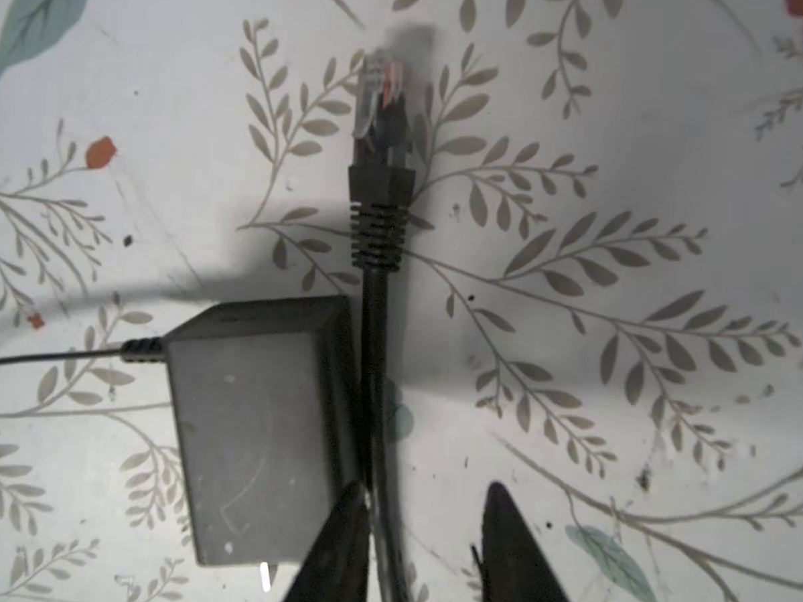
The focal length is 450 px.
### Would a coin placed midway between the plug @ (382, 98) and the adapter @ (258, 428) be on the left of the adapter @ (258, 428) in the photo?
no

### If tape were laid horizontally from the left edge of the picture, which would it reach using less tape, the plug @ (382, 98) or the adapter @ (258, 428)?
the adapter

